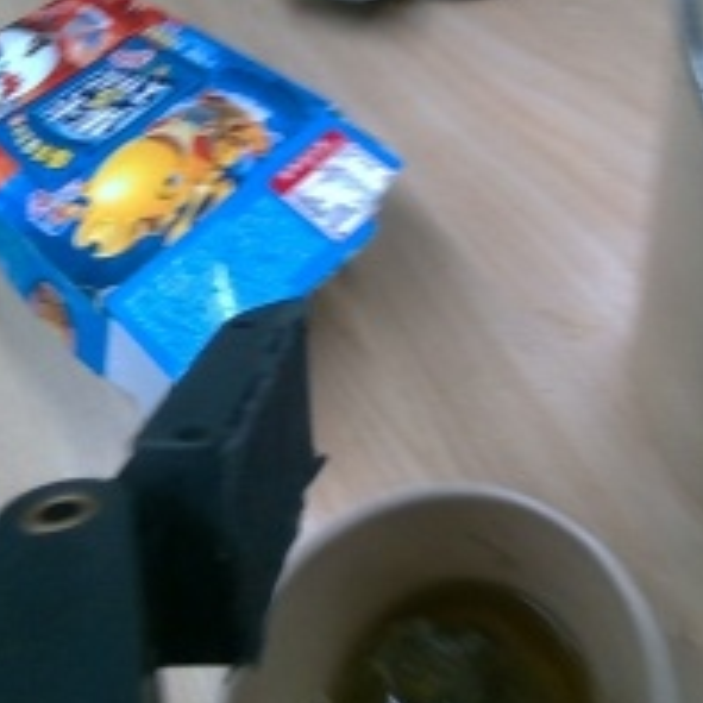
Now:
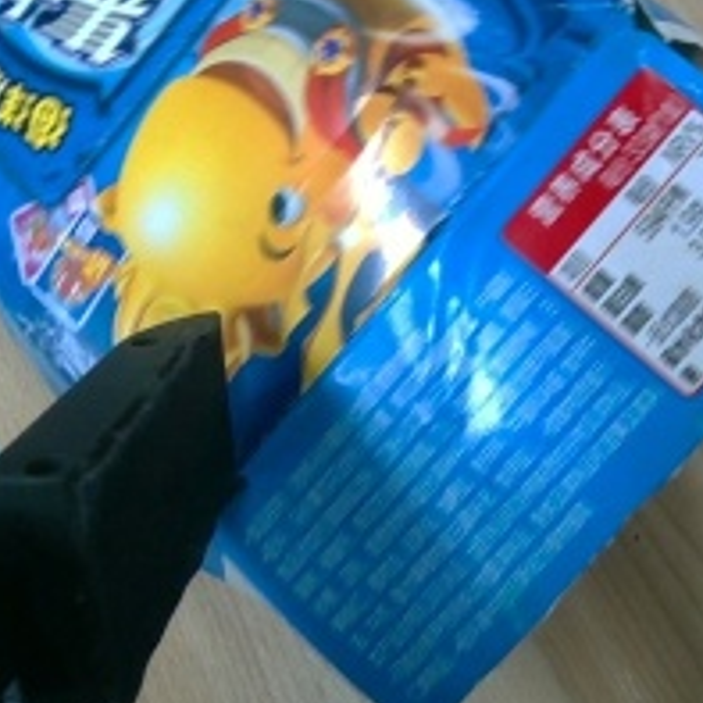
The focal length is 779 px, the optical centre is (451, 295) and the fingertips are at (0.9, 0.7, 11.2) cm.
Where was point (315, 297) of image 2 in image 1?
[180, 211]
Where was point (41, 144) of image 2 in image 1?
[54, 166]
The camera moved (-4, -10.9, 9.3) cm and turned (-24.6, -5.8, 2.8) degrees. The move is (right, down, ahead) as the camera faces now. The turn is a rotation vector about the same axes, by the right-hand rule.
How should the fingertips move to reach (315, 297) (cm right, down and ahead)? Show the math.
In image 1: (180, 211)
Lens distortion: small
With the camera's turn undone = (180, 211) rotated by (24.6, 5.8, -2.8) degrees = (221, -145)
Shift in y = -145 - 297 = -442 px
Pixels from centre = -145 - 295 = -440 px
Depth = (focal length * move down - pixels from centre * move ahead) / shift = (779 * (-10.9) - (-440) * 9.3) / (-442) = (-8491.1 - (-4092)) / (-442) = -4399.1 / (-442) = 10.0 cm
Right of the camera = (x - centre x) * depth / focal length = (315 - 451) * 10.0 / 779 = -1.7 cm
Down from the camera = (y - centre y) * depth / focal length = (297 - 295) * 10.0 / 779 = 0.0 cm
Offset = (right, down, depth) - fingertips = (-1.7, 0.0, 10.0) - (0.9, 0.7, 11.2) = (-2.6, -0.7, -1.2) cm
Is that point where the fingertips would close? maybe
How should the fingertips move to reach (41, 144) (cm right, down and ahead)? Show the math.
In image 1: (54, 166)
Lens distortion: small
With the camera's turn undone = (54, 166) rotated by (24.6, 5.8, -2.8) degrees = (75, -190)
Shift in y = -190 - 144 = -334 px
Pixels from centre = -190 - 295 = -485 px
Depth = (focal length * move down - pixels from centre * move ahead) / shift = (779 * (-10.9) - (-485) * 9.3) / (-334) = (-8491.1 - (-4510.5)) / (-334) = -3980.6 / (-334) = 11.9 cm
Right of the camera = (x - centre x) * depth / focal length = (41 - 451) * 11.9 / 779 = -6.3 cm
Down from the camera = (y - centre y) * depth / focal length = (144 - 295) * 11.9 / 779 = -2.3 cm
Offset = (right, down, depth) - fingertips = (-6.3, -2.3, 11.9) - (0.9, 0.7, 11.2) = (-7.2, -3.0, 0.7) cm
Is that point where the fingertips would close? no
